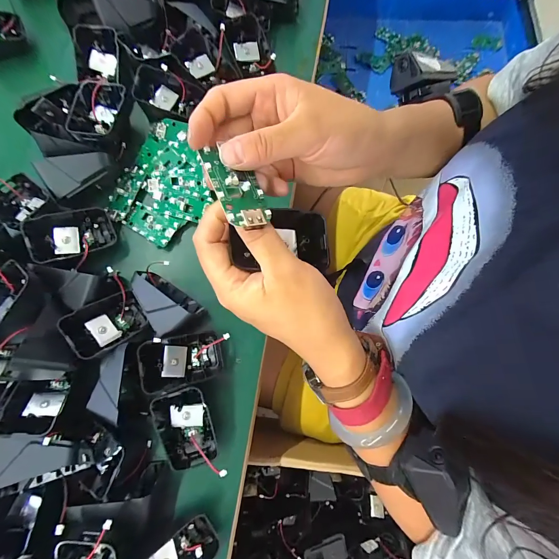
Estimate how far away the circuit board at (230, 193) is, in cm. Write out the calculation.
Endpoints: (215, 147), (255, 229)
Real size ≈ 5.6 cm
Apparent size = √((255 - 215)² + (229 - 147)²) = 91 px
Focal length ≈ 290 px
Distance from the camera = focal length · real size / apparent size = 290 · 5.6 / 91 = 17.8 cm
